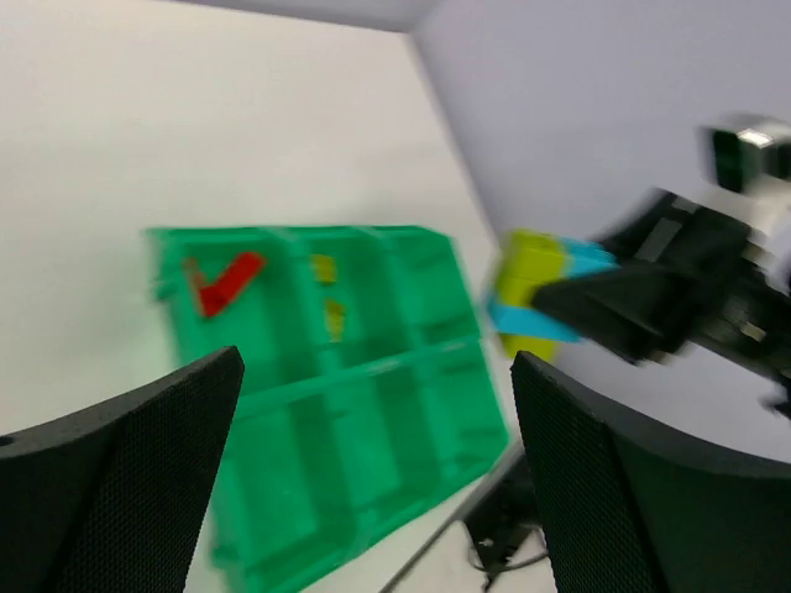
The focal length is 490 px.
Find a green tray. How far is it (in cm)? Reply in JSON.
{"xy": [363, 426], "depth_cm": 56.3}
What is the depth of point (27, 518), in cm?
6.2
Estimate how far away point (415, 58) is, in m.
0.854
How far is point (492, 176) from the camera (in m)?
0.849
